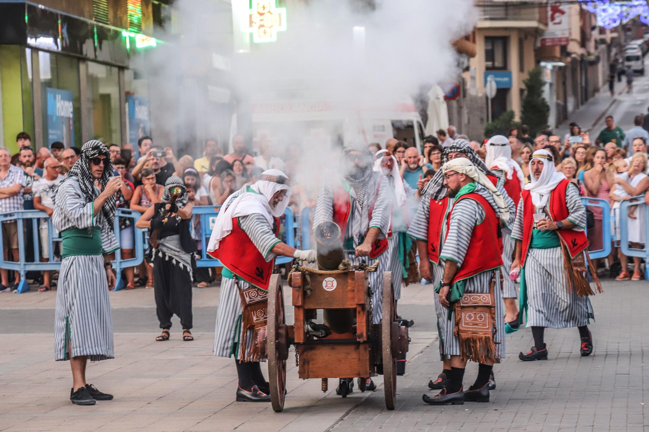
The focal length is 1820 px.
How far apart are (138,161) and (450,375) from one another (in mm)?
14735

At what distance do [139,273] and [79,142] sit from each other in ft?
33.3

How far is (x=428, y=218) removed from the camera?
45.0 feet

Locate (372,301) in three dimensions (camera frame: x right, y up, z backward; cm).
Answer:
(36, -65, -1385)

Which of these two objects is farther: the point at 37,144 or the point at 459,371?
the point at 37,144

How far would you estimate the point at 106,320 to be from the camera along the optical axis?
539 inches

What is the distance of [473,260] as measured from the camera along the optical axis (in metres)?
12.7

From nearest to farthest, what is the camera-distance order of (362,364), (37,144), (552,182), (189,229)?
1. (362,364)
2. (552,182)
3. (189,229)
4. (37,144)

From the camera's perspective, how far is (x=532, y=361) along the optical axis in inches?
629

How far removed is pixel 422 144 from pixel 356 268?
19.5m

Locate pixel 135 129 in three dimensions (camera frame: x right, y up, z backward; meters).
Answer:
(-4.25, 1.95, -40.88)

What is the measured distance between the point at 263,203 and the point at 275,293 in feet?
3.35

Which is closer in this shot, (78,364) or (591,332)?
(78,364)

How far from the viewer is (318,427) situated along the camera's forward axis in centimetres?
1165

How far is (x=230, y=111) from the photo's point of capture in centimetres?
4067

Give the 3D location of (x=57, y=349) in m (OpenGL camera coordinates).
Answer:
(-1.97, -0.99, -13.45)

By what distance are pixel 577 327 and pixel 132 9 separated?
73.7 ft

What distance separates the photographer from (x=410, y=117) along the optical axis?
2955 centimetres

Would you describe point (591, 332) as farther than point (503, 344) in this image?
Yes

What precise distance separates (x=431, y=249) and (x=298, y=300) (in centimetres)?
183

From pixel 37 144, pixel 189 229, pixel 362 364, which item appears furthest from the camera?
pixel 37 144

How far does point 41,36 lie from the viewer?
33.5 meters

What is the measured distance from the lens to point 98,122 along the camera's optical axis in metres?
38.4
